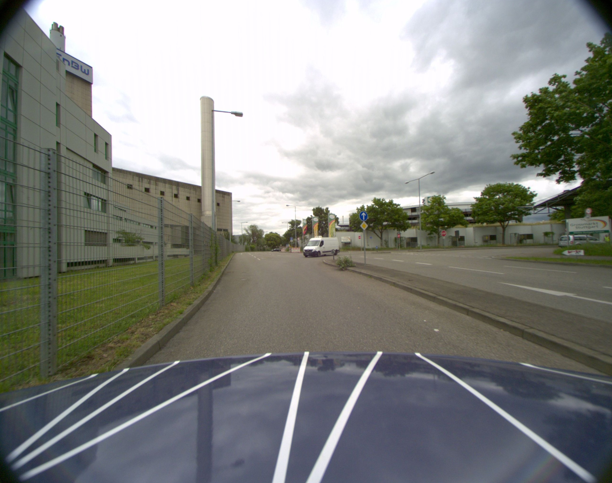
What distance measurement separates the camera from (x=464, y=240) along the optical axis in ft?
151

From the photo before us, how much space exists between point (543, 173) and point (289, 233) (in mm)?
54260

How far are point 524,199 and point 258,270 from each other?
54159 millimetres

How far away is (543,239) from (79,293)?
67.6 m

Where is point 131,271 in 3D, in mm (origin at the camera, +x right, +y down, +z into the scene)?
(-10468, 1801, 13001)

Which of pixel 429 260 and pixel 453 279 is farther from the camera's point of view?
pixel 429 260

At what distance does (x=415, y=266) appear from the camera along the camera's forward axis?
14130mm

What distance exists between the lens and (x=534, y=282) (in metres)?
7.75

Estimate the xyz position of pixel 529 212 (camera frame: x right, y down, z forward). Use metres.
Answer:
(37.75, -4.84, 36.37)

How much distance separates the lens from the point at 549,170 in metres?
14.5

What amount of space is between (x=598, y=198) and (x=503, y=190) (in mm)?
28092

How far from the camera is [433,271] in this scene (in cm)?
1132

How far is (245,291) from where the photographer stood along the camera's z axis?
791 centimetres

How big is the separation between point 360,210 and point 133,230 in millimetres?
45102

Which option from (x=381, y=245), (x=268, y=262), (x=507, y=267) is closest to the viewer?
(x=507, y=267)

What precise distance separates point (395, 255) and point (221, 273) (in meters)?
21.1

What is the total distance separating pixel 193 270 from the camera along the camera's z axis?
25.2ft

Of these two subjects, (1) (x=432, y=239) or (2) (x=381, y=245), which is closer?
(2) (x=381, y=245)

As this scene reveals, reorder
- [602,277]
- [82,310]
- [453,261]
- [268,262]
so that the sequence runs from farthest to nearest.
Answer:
[268,262]
[453,261]
[602,277]
[82,310]

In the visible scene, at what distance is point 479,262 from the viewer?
1619cm

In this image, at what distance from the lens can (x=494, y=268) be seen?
12.2 metres

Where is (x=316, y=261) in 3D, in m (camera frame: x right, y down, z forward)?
(1.07, 1.96, 21.46)

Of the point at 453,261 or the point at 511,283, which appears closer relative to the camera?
the point at 511,283
